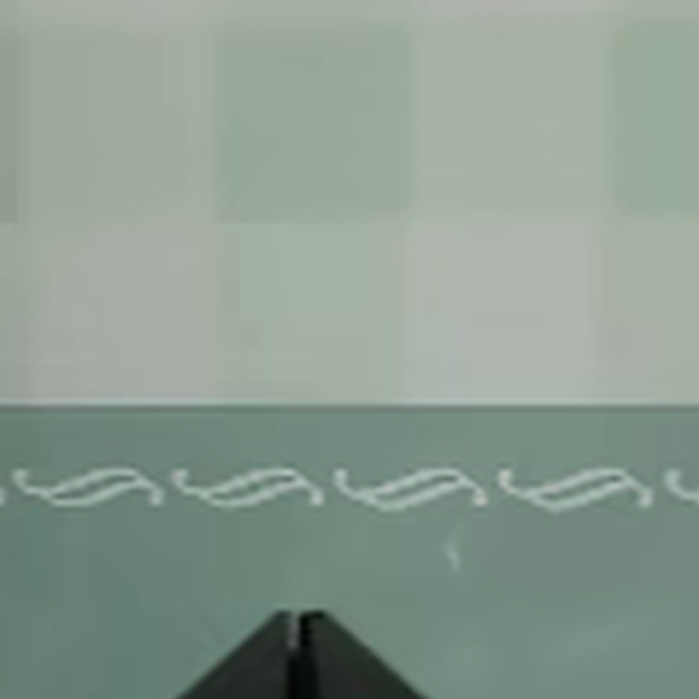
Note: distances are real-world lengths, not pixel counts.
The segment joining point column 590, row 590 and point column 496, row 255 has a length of 79 mm.
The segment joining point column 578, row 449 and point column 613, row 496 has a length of 14 mm.
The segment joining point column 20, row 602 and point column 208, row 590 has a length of 44 mm.
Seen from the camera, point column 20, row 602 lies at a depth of 308 mm.
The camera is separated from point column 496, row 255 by 290 mm.
